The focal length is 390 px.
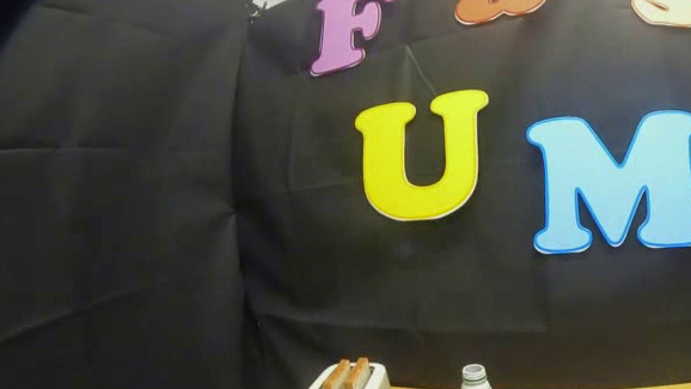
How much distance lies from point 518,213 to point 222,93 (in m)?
1.003

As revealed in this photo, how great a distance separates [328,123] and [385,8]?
0.399 metres

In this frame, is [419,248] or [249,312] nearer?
[419,248]

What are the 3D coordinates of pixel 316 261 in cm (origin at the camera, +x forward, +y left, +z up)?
(103.0, 8.2, -19.4)

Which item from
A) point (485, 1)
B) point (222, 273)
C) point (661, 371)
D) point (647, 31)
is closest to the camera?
point (661, 371)

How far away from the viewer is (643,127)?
0.642 metres

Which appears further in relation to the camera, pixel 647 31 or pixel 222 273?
pixel 222 273

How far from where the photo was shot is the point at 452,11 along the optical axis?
89.8 cm

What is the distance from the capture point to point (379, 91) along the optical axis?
0.972 meters

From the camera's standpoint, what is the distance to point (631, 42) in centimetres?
67.3

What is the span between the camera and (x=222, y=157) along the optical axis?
3.989 ft

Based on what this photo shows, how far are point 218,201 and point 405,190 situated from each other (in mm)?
615

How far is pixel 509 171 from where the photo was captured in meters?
0.782

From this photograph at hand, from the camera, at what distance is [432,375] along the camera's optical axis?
0.838 m

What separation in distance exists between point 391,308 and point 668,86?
34.85 inches

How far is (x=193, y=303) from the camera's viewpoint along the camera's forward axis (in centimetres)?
103.1

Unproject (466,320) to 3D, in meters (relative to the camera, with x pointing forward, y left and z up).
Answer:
(0.803, -0.260, -0.322)

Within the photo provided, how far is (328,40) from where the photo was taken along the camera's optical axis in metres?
1.088

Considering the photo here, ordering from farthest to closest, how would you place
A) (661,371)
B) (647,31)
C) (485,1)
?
(485,1) > (647,31) > (661,371)

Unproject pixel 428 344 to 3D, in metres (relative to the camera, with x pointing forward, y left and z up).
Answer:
(0.848, -0.178, -0.401)

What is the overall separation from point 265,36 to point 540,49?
886 mm

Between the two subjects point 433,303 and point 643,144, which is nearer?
point 643,144

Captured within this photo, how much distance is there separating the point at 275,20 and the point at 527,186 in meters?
1.049
